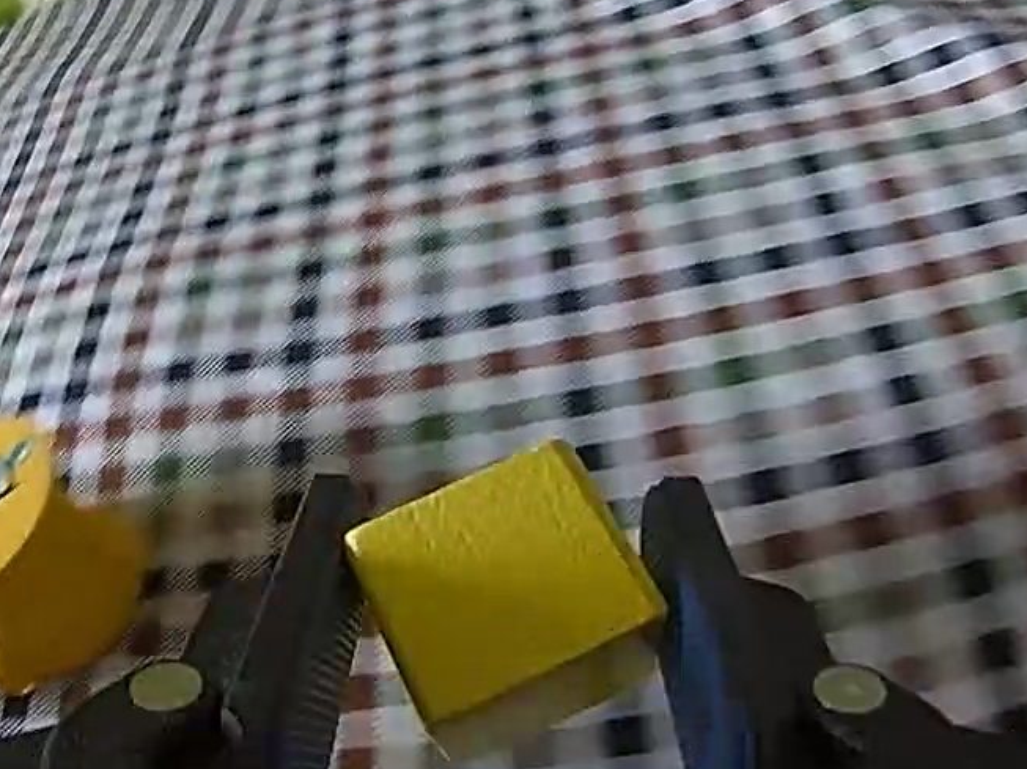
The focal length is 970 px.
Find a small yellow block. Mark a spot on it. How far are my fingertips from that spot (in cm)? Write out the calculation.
Where the fingertips would meet: pixel (506, 520), depth ≈ 12.9 cm
Small yellow block: pixel (508, 595), depth ≈ 9.7 cm
Ahead = object depth - fingertip depth = 9.7 - 12.9 = -3.2 cm
Right of the fingertips ≈ 0.0 cm
Down from the fingertips ≈ -0.1 cm
Total distance = √(ahead² + right² + down²) = √((-3.2)² + 0.0² + (-0.1)²) = 3.2 cm
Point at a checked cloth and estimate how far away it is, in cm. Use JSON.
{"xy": [972, 161], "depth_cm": 18.3}
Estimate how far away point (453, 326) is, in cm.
18.8
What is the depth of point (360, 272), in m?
0.205
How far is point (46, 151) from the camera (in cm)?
28.5
